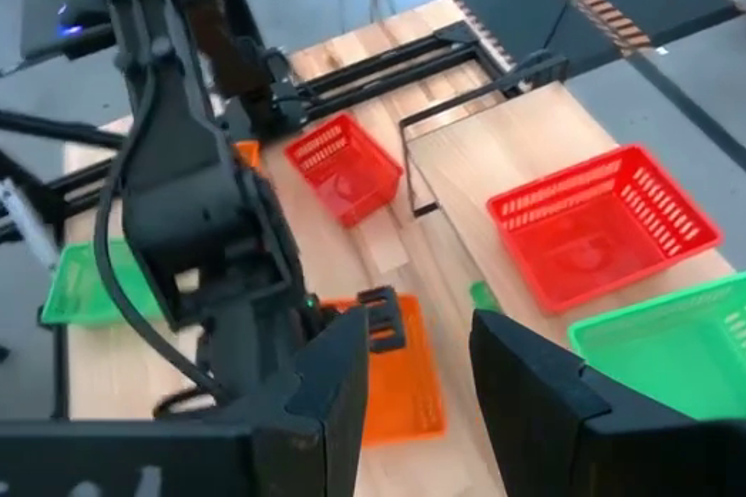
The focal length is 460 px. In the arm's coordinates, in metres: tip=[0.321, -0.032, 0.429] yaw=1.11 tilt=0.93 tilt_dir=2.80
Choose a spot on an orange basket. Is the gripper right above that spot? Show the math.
Orange basket: at (405, 410)
Where the gripper would land: (455, 482)
Gap right in the picture ≈ -0.049 m
Gap up in the picture ≈ 0.070 m
Picture right, in the arm's axes = (cos(yaw), sin(yaw)) = (cos(1.11), sin(1.11)) = (0.445, 0.896)
Picture up, in the arm's axes = (-sin(yaw), cos(yaw)) = (-0.896, 0.445)
Move = gap right × picture right + gap up × picture up = -0.049 × (0.445, 0.896) + 0.070 × (-0.896, 0.445) = (-0.085, -0.013) m
Goal = tip + move = (0.321, -0.032) + (-0.085, -0.013) = (0.236, -0.045) m
Length of the move = √((-0.085)² + (-0.013)²) = 0.086 m
Lined up (within 0.02 m)? 0.086 ≥ 0.02, so no
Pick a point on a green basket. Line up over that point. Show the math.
Green basket: at (712, 348)
Where the gripper would land: (455, 482)
Gap right in the picture ≈ 0.225 m
Gap up in the picture ≈ 0.088 m
Picture right, in the arm's axes = (cos(yaw), sin(yaw)) = (cos(1.11), sin(1.11)) = (0.445, 0.896)
Picture up, in the arm's axes = (-sin(yaw), cos(yaw)) = (-0.896, 0.445)
Move = gap right × picture right + gap up × picture up = 0.225 × (0.445, 0.896) + 0.088 × (-0.896, 0.445) = (0.021, 0.241) m
Goal = tip + move = (0.321, -0.032) + (0.021, 0.241) = (0.342, 0.209) m
Length of the move = √(0.021² + 0.241²) = 0.242 m
Already lined up (within 0.02 m)? 0.242 ≥ 0.02, so no
